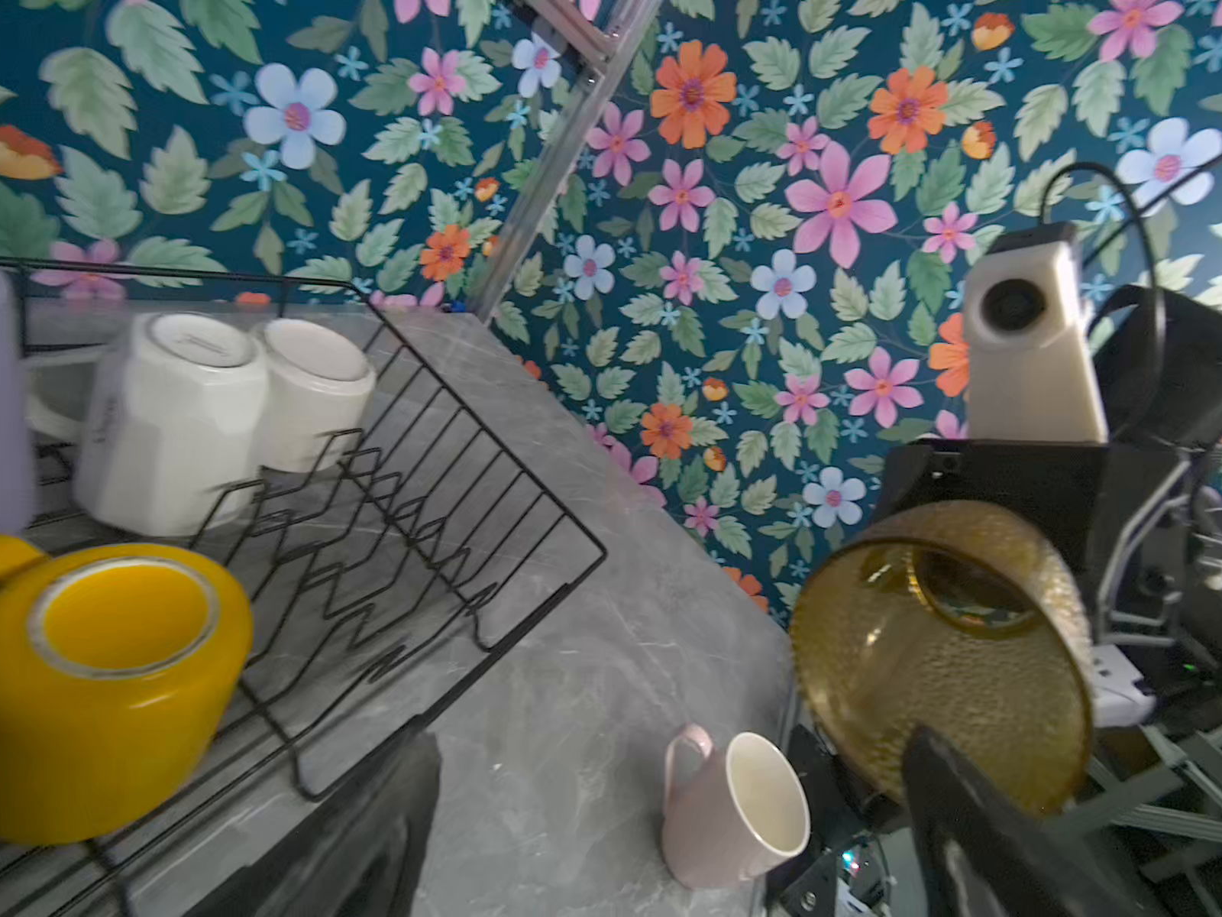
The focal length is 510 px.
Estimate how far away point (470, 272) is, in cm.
79.5
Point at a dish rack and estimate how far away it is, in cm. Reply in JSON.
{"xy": [390, 552], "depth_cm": 44.4}
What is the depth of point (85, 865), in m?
0.227
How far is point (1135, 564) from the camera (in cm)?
18.1
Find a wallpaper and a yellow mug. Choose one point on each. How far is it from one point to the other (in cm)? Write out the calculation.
Wallpaper: pixel (822, 144), depth ≈ 66.9 cm
Yellow mug: pixel (110, 635), depth ≈ 19.1 cm
Offset in the image plane ≈ 60.2 cm
Depth offset = 66.9 - 19.1 = 47.8 cm
Straight-line distance = √(offset in the image plane² + depth offset²) = √(60.2² + 47.8²) = 76.9 cm
